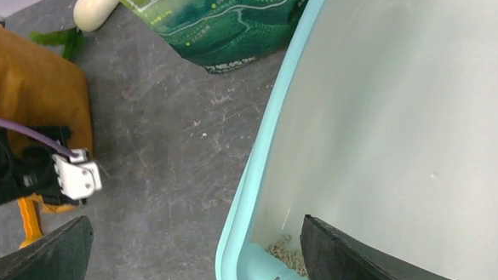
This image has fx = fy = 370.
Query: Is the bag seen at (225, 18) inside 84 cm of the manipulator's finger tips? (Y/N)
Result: Y.
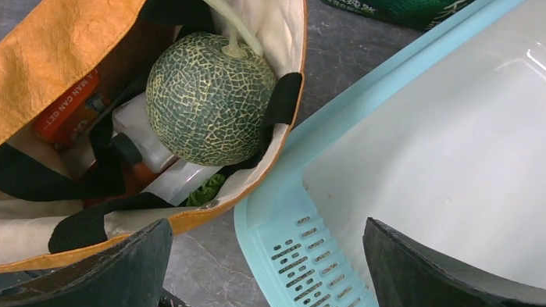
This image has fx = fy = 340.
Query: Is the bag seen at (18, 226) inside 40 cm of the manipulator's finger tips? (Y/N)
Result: Y.
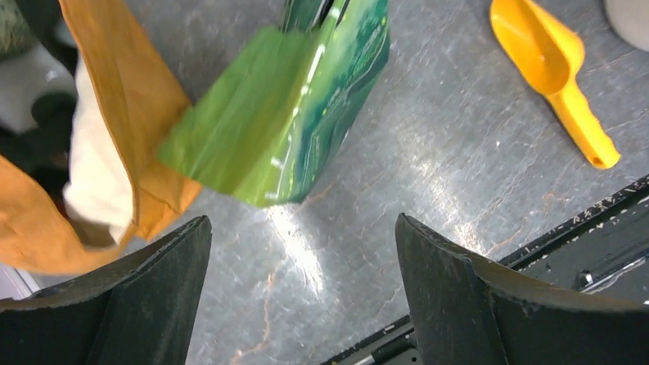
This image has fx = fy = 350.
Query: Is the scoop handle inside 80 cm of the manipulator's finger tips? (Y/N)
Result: Y.
